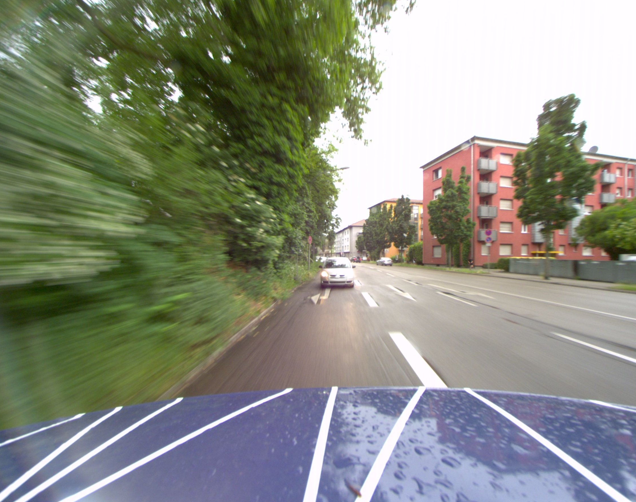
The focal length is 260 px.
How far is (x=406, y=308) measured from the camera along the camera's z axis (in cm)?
839

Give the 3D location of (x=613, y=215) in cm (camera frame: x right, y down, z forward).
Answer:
(2489, -294, 2010)

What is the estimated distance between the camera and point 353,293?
12.3 m

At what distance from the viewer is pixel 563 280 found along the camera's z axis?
1610 cm

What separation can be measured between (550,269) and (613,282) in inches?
112

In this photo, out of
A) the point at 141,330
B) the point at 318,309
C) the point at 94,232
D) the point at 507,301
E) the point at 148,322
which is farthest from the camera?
the point at 507,301

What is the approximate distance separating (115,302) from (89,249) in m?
0.98

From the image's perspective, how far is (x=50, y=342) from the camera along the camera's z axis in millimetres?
2377

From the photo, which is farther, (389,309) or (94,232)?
(389,309)

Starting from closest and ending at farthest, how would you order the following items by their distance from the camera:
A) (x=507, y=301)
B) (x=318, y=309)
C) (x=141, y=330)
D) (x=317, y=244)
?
(x=141, y=330) < (x=318, y=309) < (x=507, y=301) < (x=317, y=244)

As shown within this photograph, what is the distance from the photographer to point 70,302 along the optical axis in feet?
7.06

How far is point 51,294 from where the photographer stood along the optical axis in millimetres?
2001

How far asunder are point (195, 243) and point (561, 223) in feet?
67.7

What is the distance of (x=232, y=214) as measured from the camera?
7617mm

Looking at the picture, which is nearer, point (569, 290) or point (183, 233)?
point (183, 233)

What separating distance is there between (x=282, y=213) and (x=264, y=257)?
1801 millimetres

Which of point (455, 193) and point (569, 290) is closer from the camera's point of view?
point (569, 290)

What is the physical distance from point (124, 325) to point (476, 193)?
33853 mm

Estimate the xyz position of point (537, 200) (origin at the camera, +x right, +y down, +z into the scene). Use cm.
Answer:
(1314, -302, 1462)

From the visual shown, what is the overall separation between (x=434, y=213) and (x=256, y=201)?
24.1 metres

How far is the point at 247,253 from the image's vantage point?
9372 mm

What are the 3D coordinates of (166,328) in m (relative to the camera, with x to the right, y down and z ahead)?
(-2.01, 1.04, 3.59)

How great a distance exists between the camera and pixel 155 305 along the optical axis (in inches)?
145
